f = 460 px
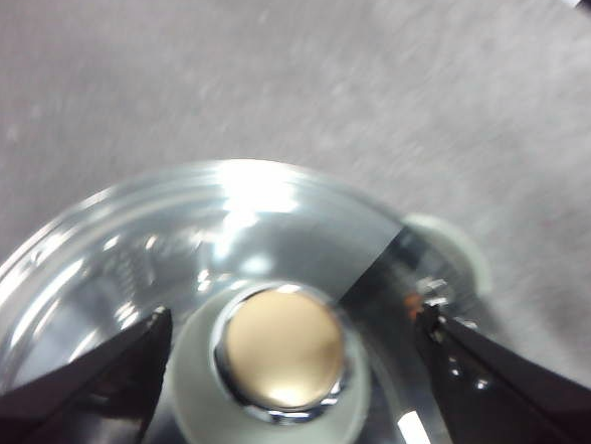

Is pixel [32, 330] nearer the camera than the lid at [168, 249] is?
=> yes
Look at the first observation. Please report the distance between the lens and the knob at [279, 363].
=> approx. 14.0 cm
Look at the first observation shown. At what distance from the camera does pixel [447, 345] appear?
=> approx. 10.9 cm
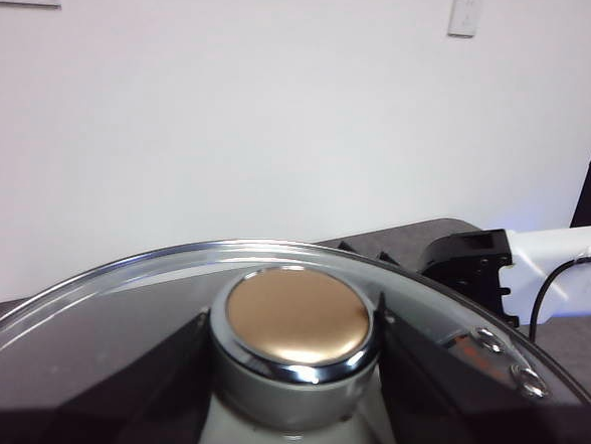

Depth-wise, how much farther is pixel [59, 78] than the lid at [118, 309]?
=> approx. 50.6 cm
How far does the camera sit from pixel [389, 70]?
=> approx. 97.7 cm
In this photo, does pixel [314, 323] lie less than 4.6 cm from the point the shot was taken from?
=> no
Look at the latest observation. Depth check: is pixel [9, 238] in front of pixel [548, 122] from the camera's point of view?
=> yes
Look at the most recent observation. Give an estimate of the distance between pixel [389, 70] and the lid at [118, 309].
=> approx. 91.5 cm
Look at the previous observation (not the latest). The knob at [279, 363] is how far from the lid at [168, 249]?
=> approx. 11.8 cm
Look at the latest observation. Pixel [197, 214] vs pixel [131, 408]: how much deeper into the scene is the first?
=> approx. 79.7 cm
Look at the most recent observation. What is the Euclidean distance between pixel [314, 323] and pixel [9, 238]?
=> approx. 77.1 cm
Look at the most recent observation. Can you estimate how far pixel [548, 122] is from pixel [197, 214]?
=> approx. 103.1 cm
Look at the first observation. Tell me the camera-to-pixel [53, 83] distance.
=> approx. 44.3 cm
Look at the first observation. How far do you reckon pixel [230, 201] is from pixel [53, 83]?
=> approx. 30.7 cm
